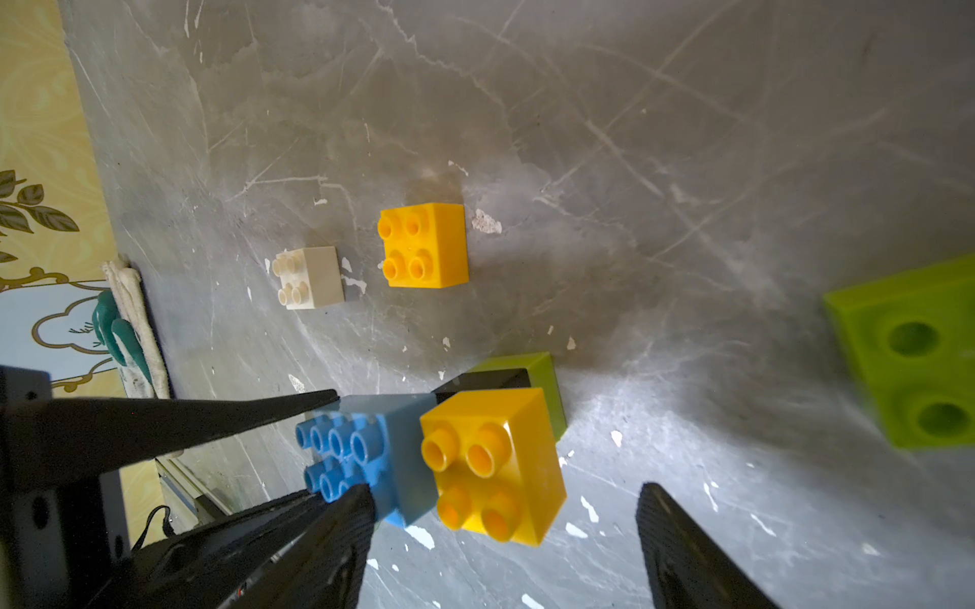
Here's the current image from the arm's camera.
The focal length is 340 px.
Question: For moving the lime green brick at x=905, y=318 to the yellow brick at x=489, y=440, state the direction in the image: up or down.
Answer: down

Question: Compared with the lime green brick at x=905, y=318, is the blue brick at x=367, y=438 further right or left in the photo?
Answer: left

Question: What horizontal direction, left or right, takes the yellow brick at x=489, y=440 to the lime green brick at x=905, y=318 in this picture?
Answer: right

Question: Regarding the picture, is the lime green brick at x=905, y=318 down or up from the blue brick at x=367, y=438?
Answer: up

